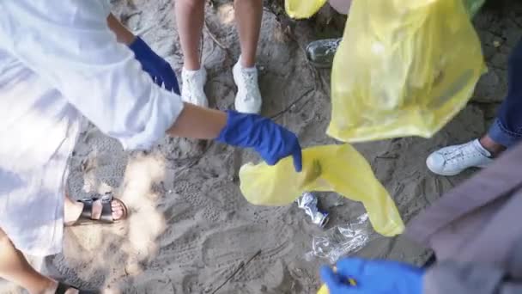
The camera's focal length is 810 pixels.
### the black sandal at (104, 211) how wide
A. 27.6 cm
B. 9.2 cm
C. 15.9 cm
B.

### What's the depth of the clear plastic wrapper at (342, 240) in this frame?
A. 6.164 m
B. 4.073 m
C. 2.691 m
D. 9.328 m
C.

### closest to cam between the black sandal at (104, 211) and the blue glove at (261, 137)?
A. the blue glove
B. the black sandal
A.

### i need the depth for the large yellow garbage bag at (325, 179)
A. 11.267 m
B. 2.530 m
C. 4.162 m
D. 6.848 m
B.

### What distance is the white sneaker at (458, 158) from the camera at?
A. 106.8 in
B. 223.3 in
A.

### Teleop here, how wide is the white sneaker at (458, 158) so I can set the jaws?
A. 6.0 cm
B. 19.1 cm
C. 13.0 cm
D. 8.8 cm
D.

